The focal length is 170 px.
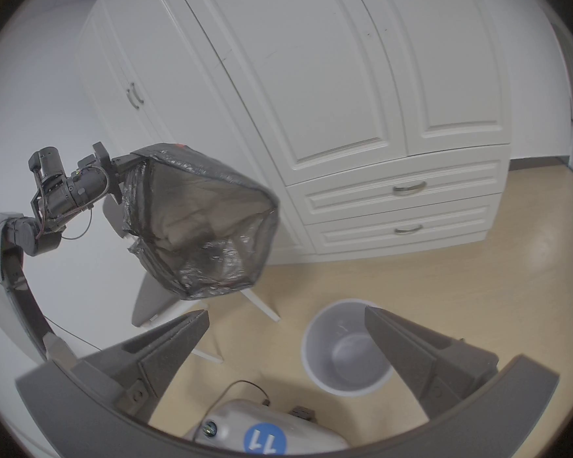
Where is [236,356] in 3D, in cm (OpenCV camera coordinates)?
(-21.7, 55.9, 61.8)

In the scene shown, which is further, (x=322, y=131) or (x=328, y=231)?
(x=328, y=231)

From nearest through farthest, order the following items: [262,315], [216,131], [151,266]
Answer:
[151,266] < [216,131] < [262,315]

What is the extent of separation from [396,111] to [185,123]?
2.166 ft

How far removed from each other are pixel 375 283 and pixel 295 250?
39.1cm

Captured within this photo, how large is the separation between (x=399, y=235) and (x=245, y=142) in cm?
65.8

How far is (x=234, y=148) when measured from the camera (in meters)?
0.519

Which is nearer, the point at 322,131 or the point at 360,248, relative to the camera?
the point at 322,131

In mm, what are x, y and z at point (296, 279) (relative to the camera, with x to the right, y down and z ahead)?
(51, 249, 828)

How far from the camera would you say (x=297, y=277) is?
0.833 metres

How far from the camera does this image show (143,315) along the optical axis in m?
0.368

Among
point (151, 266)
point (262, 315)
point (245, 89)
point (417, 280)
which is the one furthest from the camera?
point (262, 315)

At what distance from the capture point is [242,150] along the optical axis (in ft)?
1.705

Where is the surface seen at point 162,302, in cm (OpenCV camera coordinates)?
(-35.0, 21.0, 38.8)

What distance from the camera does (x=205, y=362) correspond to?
0.634m

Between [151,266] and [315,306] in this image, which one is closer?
[151,266]

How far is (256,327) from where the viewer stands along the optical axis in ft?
2.307

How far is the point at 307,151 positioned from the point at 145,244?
1.521ft

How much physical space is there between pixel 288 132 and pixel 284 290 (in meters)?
0.679

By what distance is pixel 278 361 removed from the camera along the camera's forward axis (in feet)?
1.805

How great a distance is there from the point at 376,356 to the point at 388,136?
0.652m

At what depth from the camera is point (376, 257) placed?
0.717 metres

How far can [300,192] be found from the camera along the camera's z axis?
581 millimetres
